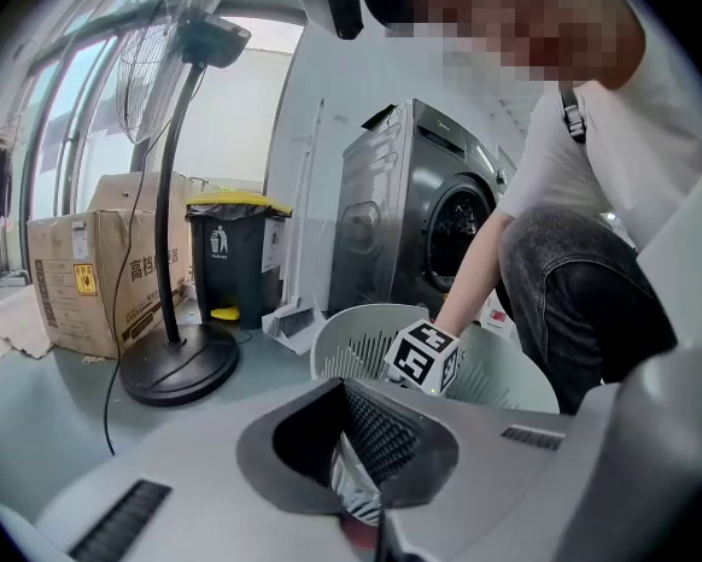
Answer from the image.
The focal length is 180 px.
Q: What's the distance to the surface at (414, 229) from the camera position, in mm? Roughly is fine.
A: 427 mm
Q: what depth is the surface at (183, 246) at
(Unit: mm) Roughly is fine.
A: 743 mm
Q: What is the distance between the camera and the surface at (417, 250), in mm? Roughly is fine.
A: 449 mm
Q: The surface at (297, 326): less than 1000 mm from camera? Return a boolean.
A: true
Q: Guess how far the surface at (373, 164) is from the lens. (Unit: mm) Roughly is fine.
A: 522 mm
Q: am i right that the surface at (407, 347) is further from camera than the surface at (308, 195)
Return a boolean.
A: false
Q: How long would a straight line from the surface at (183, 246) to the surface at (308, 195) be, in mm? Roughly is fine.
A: 744 mm
